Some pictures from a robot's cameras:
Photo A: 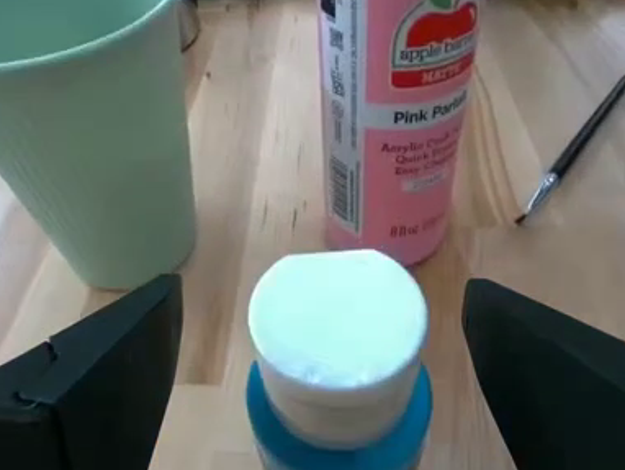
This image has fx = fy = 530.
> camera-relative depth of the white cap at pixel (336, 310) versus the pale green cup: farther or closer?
closer
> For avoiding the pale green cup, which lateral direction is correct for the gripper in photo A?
right
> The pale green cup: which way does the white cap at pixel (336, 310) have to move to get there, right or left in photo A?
left
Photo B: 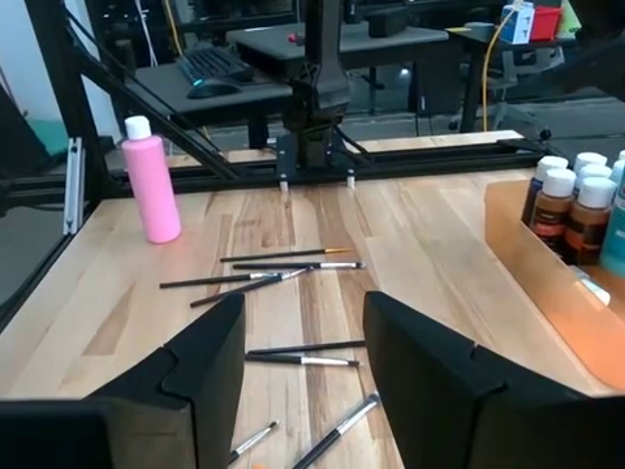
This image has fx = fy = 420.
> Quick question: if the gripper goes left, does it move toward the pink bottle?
yep
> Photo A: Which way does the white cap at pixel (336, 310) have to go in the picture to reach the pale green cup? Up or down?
up
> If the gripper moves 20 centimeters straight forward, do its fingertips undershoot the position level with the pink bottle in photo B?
yep
